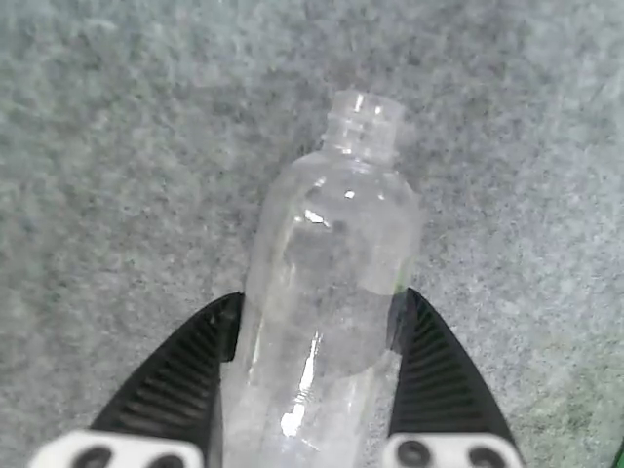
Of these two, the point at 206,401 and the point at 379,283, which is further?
the point at 379,283

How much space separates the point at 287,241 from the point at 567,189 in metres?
0.095

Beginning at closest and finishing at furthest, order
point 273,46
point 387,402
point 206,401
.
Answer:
point 206,401 < point 273,46 < point 387,402

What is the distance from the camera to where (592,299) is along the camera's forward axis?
0.162 metres

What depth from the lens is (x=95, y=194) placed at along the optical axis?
0.116 meters

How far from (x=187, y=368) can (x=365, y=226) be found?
0.061m

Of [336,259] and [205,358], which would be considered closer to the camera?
[205,358]

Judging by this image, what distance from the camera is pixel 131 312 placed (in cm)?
12.8

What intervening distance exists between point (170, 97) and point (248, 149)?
0.077ft

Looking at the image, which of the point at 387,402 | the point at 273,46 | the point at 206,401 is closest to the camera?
the point at 206,401

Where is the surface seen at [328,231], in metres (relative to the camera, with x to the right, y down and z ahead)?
(0.002, -0.001, 0.124)

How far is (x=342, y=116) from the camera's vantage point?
0.405 feet

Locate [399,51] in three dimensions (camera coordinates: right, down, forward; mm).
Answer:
(22, -51, 123)

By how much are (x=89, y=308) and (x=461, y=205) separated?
115mm

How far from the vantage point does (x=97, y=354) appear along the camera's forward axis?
129mm

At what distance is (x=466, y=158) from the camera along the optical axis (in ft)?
0.446

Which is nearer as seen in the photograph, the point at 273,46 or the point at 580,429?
the point at 273,46

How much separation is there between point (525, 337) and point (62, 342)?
151mm

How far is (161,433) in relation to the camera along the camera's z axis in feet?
0.257

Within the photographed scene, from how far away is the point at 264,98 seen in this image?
0.119m

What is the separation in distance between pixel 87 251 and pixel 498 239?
125 mm

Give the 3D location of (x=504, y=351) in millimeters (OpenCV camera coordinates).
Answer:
(66, 42, 159)

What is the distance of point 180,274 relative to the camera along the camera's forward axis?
0.128 metres
